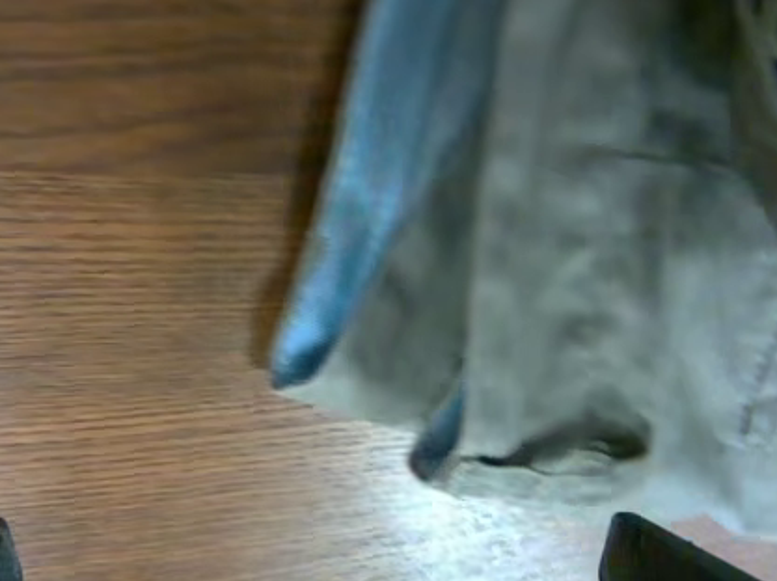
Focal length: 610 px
tool tip to the fabric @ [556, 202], in tool frame
No need to be exact. Reply in plain English.

57 millimetres to the right, 38 millimetres up and 70 millimetres forward, relative to the hand.

